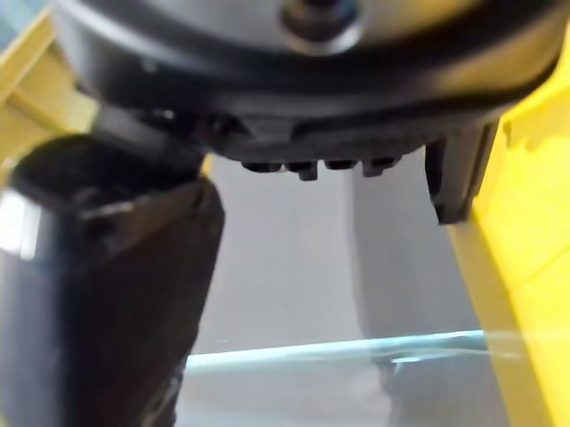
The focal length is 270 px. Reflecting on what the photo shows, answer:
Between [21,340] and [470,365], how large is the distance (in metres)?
0.185

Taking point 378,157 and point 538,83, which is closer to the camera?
point 538,83

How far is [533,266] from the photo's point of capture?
112 mm

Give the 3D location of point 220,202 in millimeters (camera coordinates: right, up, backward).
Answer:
(-17, 4, -65)

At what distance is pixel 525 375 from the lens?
120 millimetres

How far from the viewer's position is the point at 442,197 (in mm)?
131

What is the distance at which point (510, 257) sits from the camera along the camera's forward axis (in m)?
0.127

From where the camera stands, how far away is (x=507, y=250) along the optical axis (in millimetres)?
129

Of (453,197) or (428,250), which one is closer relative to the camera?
(453,197)

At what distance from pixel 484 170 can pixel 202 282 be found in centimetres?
13.2

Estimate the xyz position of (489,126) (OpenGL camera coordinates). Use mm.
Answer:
(84, 39, -114)

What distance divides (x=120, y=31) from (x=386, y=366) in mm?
204

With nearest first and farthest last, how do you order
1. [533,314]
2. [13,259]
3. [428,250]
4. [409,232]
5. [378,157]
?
1. [13,259]
2. [378,157]
3. [533,314]
4. [409,232]
5. [428,250]

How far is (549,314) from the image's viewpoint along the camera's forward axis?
10.3 centimetres

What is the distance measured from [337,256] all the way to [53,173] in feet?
0.438

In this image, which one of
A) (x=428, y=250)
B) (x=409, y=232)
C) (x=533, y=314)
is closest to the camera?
(x=533, y=314)

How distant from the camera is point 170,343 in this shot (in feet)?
0.205

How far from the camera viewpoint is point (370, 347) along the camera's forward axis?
0.185m

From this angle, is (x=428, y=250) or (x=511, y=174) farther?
(x=428, y=250)

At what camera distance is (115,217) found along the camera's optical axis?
0.044m

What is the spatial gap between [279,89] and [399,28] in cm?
2.1

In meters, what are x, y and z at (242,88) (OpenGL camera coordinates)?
(-0.009, 0.024, -0.049)

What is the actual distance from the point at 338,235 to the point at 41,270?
136mm
